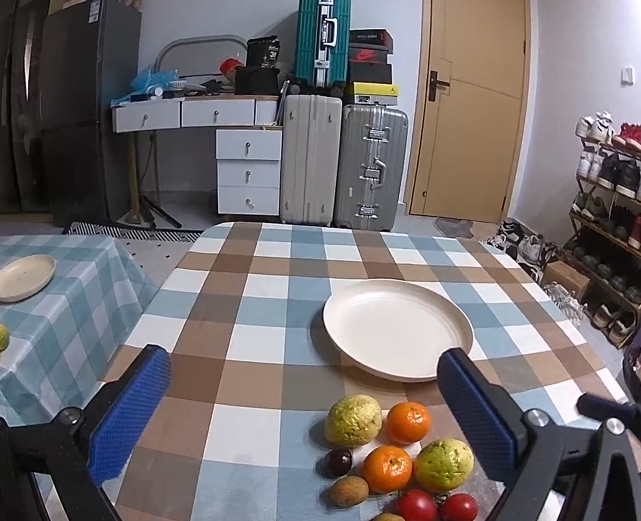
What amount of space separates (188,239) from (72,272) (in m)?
1.076

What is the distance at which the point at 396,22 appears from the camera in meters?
1.677

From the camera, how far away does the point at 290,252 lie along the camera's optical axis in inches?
23.41

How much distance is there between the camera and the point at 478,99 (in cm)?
194.9

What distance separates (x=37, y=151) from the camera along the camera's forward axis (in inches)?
56.27

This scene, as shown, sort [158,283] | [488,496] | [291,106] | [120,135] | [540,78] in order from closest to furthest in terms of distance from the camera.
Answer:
[488,496]
[158,283]
[291,106]
[120,135]
[540,78]

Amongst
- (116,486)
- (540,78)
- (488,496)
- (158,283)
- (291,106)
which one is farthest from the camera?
(540,78)

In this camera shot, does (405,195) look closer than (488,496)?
No

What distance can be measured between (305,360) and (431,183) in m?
2.191

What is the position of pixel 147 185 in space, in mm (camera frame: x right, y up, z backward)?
(-1248, 544, -2033)

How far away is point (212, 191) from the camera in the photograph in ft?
6.975

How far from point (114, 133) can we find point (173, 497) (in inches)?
78.30

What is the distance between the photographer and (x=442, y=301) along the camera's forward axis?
0.443m

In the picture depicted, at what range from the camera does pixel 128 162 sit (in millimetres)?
1683

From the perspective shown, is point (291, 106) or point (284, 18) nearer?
point (291, 106)

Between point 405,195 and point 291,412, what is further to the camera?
point 405,195

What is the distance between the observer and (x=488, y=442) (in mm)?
71

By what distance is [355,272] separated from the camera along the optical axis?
0.548 metres

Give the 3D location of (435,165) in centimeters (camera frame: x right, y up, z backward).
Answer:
(84.9, 69.0, -218.8)

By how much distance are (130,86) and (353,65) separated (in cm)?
142.4

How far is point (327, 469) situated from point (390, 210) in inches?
65.28

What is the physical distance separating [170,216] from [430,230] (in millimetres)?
1724

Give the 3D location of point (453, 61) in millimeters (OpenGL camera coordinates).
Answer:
(962, 1394, -1813)
